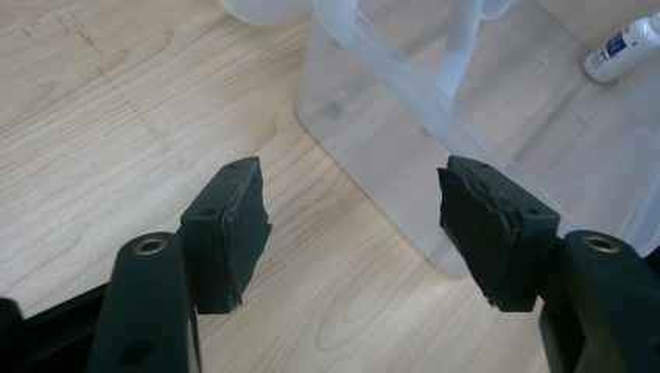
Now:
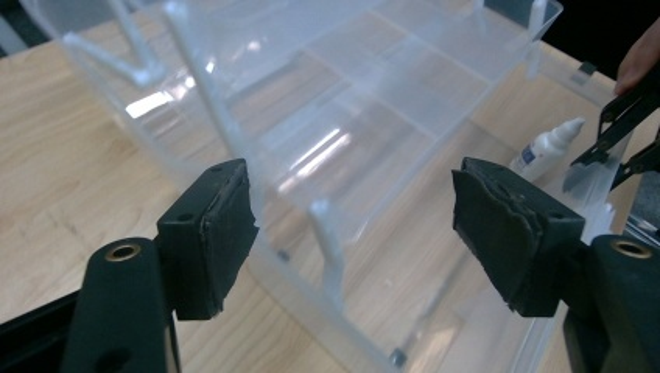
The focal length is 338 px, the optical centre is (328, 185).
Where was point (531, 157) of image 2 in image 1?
[620, 47]
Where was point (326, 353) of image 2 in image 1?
[379, 213]
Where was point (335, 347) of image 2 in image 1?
[389, 208]
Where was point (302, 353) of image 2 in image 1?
[354, 209]
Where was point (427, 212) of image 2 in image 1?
[492, 93]
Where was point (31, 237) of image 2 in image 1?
[37, 39]
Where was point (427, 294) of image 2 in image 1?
hidden
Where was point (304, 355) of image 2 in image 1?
[355, 211]
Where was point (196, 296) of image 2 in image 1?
on the gripper
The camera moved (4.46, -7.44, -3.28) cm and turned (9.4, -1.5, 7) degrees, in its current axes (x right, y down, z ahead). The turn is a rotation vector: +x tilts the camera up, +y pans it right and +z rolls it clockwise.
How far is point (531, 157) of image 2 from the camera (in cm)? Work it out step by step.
In image 1: (620, 47)
Lens distortion: small
Corrected for the turn = (620, 47) rotated by (-9.4, 1.5, -7) degrees = (603, 73)
Parallax in y = 73 - 157 = -84 px
Pixels from centre = 73 - 185 = -112 px
Depth = (focal length × move down - pixels from centre × move ahead) / parallax = (338 × (-7.44) - (-112) × (-3.28)) / (-84) = (-2514.72 - 367.36) / (-84) = -2882.08 / (-84) = 34.3 cm
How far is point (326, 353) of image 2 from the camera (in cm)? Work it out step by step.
In image 1: (379, 213)
Lens distortion: small
Corrected for the turn = (379, 213) rotated by (-9.4, 1.5, -7) degrees = (396, 263)
Parallax in y = 263 - 353 = -90 px
Pixels from centre = 263 - 185 = 78 px
Depth = (focal length × move down - pixels from centre × move ahead) / parallax = (338 × (-7.44) - 78 × (-3.28)) / (-90) = (-2514.72 - (-255.84)) / (-90) = -2258.88 / (-90) = 25.1 cm
